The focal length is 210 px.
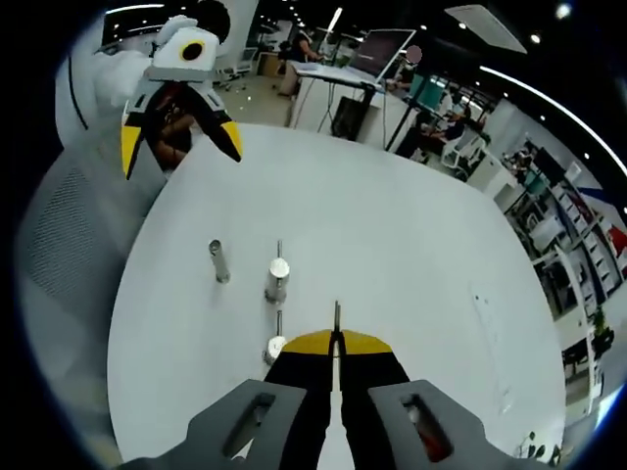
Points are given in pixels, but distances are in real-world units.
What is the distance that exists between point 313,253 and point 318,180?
0.168 metres

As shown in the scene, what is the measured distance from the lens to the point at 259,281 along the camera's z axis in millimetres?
230

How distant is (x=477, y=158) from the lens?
252.7cm

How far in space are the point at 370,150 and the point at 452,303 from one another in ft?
1.505

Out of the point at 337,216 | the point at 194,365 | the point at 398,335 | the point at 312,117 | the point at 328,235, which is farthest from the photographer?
the point at 312,117

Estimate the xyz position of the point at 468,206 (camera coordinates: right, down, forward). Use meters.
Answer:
(0.475, -0.110, 0.568)

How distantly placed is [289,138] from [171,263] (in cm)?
39.5

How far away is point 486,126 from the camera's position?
323.4cm

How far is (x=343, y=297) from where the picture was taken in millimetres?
250

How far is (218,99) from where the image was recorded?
7.27 inches

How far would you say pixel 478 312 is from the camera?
297 mm

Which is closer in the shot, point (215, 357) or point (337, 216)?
point (215, 357)

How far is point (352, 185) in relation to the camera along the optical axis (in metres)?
0.407

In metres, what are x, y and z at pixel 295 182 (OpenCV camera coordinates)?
(-0.055, -0.102, 0.361)

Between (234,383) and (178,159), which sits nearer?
(234,383)

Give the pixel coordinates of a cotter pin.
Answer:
[336, 316]

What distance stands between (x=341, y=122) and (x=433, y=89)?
125.7cm

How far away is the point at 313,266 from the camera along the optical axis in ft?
0.872
